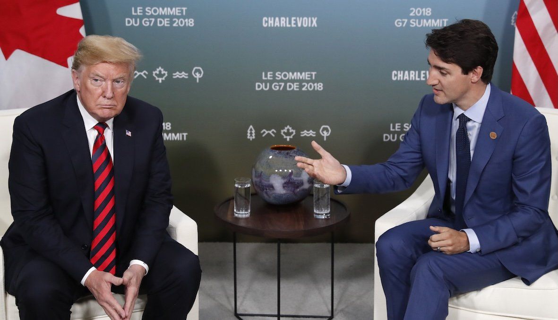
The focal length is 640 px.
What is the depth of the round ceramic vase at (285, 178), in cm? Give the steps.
Endpoints: (251, 180), (312, 180)
Real size: about 26.6 cm
Size in pixels = 312 - 251 = 61 px
Depth = focal length * real size / size in pixels = 640 * 26.6 / 61 = 279.1 cm
